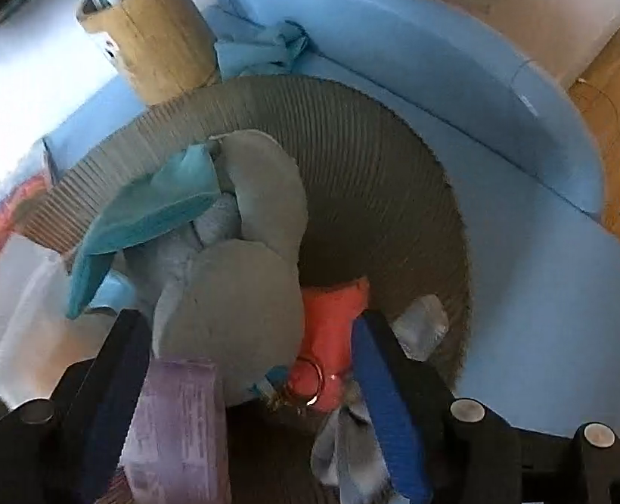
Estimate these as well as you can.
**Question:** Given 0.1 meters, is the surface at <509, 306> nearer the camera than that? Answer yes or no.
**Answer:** no

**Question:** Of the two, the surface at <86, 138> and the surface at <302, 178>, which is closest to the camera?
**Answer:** the surface at <302, 178>

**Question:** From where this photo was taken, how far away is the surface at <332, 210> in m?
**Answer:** 0.236 meters

